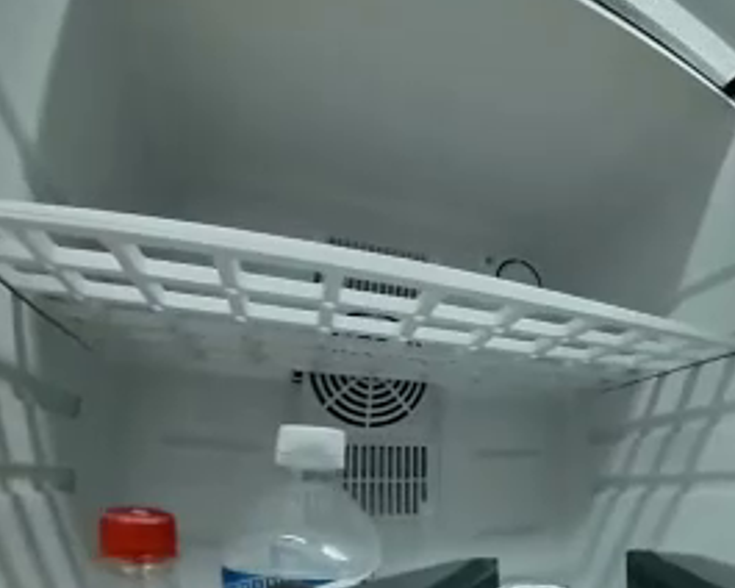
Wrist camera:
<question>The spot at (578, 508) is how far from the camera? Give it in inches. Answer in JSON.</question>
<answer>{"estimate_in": 10.7}</answer>
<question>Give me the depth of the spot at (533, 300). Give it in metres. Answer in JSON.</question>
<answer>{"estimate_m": 0.146}</answer>
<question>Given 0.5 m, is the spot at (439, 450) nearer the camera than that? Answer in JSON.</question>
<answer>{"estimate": true}</answer>
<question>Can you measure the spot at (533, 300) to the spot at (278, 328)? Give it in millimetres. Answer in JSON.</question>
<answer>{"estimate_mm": 114}</answer>
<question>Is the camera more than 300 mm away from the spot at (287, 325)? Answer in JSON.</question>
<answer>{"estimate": false}</answer>
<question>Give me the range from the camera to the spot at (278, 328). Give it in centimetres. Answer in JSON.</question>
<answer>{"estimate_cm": 20.0}</answer>
